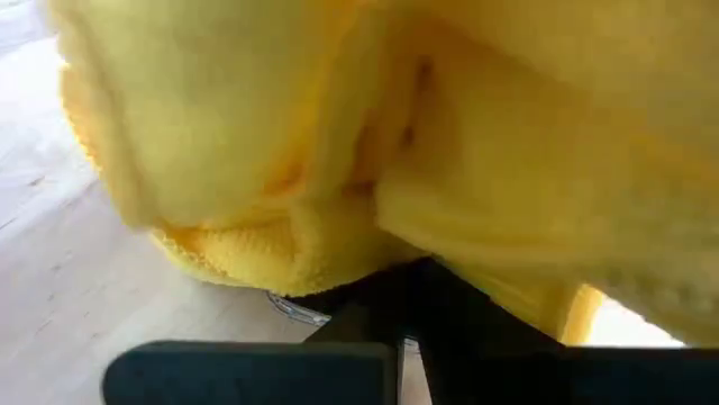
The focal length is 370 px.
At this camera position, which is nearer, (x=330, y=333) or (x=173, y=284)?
(x=330, y=333)

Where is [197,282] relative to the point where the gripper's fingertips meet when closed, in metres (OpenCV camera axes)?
(-0.066, 0.007, 0.012)

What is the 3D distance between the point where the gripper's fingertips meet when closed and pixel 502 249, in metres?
0.04

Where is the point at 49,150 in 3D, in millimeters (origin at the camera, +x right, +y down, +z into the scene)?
(-104, -19, 119)

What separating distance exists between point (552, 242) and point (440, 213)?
0.080 ft

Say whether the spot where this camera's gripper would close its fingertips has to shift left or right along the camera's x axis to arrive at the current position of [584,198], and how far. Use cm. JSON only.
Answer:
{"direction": "right", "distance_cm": 3.4}

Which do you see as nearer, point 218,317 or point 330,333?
point 330,333

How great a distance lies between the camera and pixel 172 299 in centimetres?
11.8

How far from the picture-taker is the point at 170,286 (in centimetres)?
11.9

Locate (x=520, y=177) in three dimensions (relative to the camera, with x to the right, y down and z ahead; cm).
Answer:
(3.3, -0.6, 7.6)

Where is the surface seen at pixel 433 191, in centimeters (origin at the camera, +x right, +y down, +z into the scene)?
(1.6, -0.3, 8.5)

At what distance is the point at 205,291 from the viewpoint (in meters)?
0.12

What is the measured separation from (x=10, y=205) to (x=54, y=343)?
0.148 ft

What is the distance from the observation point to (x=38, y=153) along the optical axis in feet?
0.39

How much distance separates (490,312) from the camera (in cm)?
6.7

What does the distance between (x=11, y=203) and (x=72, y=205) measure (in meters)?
0.02

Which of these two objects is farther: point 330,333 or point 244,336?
point 244,336

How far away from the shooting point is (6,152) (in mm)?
115

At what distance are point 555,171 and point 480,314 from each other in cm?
3.3

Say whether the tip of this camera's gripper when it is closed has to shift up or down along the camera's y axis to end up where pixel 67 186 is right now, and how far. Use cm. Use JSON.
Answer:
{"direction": "up", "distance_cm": 2.6}

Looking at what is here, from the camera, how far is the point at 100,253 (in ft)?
0.38

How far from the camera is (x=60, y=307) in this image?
0.11 metres

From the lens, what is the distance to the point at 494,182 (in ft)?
0.26

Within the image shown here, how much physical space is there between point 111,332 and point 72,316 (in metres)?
0.01
